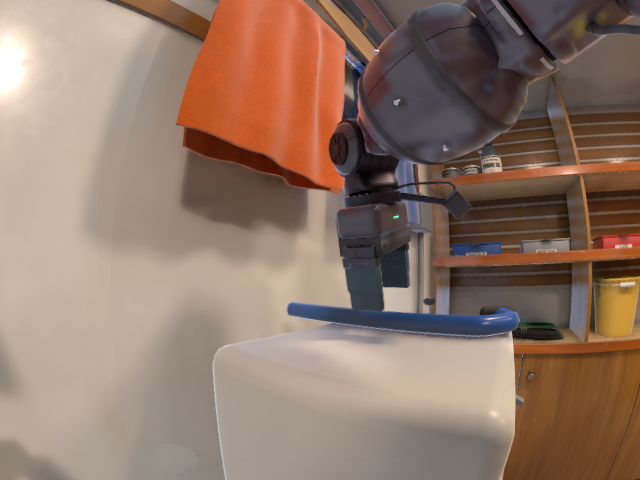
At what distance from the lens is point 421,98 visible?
17.0 centimetres

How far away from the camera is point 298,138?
384 millimetres

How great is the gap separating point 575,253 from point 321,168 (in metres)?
1.142

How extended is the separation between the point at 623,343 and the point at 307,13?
1466mm

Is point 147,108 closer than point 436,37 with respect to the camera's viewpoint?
No

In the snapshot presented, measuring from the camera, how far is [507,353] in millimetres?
204

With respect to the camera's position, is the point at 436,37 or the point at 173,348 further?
the point at 173,348

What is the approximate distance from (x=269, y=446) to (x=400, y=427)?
0.119 meters

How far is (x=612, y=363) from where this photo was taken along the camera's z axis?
0.606 m

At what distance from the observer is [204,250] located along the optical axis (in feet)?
1.220

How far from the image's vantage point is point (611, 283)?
0.755 metres

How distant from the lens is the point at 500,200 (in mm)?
1355

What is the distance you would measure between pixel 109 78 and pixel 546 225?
1756 mm

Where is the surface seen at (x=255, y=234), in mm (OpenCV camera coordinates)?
(-104, -9, 449)

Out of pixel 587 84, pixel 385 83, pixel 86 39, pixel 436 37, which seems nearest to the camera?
pixel 436 37

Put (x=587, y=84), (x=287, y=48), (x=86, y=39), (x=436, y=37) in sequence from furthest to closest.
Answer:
(x=587, y=84), (x=287, y=48), (x=86, y=39), (x=436, y=37)

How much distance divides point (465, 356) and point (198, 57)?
1.339 ft

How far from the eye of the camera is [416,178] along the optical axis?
3.629 ft

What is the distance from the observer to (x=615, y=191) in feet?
3.005

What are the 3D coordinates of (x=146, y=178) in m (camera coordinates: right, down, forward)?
(-0.217, -0.077, 0.304)

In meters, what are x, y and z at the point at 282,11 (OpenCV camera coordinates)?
(-0.062, -0.381, 0.363)

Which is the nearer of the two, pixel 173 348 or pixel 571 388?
pixel 173 348
